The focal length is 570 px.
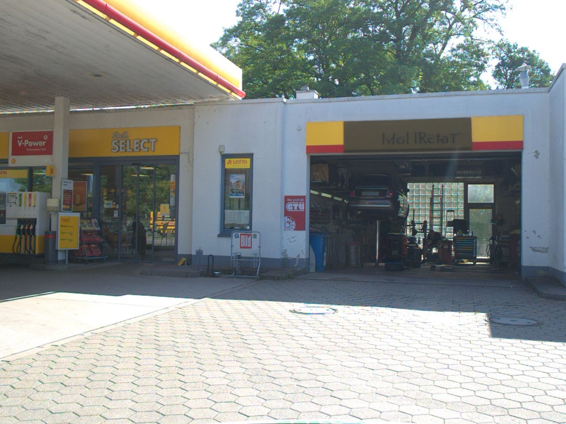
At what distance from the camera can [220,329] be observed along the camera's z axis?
7.73 metres

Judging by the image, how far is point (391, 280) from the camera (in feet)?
45.8

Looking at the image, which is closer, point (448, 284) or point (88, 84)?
point (448, 284)

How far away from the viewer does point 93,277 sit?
14157 millimetres

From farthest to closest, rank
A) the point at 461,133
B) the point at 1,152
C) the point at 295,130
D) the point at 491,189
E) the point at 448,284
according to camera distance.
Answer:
the point at 491,189, the point at 1,152, the point at 295,130, the point at 461,133, the point at 448,284

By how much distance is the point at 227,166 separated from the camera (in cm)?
1586

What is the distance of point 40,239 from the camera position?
16.2 m

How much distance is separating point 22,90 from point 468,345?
13336 millimetres

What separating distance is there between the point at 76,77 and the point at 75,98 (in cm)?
254

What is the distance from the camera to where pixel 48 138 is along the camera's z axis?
16.4 meters

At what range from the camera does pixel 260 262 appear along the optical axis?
1539cm

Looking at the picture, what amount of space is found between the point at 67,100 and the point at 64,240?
381 centimetres

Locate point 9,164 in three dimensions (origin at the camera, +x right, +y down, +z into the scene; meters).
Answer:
(-7.92, -1.32, 16.65)

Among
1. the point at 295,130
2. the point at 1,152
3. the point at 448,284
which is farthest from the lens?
the point at 1,152

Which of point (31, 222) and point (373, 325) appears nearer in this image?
point (373, 325)

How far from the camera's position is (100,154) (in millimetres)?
17294

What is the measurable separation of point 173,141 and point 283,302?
7.99 meters

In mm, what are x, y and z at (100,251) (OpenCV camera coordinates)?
(-5415, 1104, 17072)

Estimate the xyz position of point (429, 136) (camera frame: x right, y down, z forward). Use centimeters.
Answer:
(372, -183, 1446)

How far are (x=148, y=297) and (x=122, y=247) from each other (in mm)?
6873

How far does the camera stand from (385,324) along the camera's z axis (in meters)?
8.09

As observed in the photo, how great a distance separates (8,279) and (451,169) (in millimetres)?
15915

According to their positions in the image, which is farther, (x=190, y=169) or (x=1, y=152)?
(x=1, y=152)
